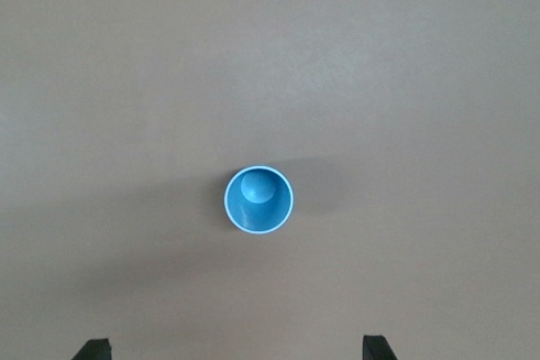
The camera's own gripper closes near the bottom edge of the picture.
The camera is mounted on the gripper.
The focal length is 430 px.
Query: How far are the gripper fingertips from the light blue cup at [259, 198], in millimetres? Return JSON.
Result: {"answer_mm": 417}
